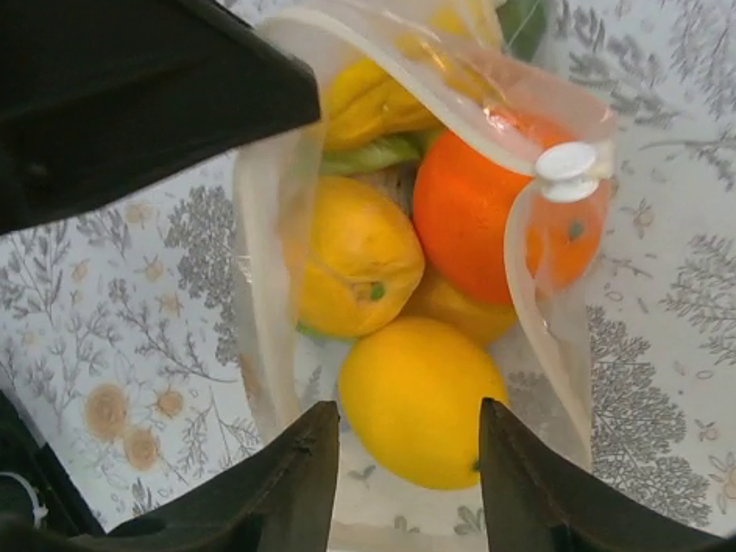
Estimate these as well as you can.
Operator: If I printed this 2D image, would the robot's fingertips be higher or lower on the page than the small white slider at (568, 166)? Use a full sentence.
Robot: In the 2D image, the robot's fingertips appear lower than the small white slider at (568, 166).
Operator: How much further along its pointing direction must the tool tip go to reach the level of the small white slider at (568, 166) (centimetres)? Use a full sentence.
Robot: Along where the gripper points, the separation between its tips and the small white slider at (568, 166) is 5.4 centimetres.
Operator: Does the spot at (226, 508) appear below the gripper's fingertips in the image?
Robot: Yes.
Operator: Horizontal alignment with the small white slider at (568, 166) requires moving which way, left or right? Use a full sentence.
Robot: For alignment with the small white slider at (568, 166), the direction of travel is right.
